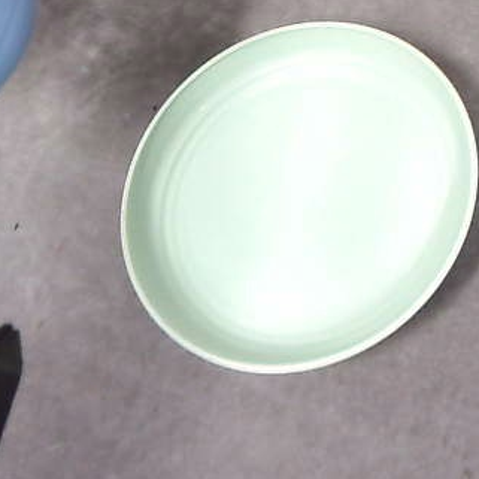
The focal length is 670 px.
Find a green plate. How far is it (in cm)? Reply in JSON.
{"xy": [300, 193], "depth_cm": 37.3}
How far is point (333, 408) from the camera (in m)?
0.327
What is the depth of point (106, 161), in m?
0.441
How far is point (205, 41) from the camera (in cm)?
44.9
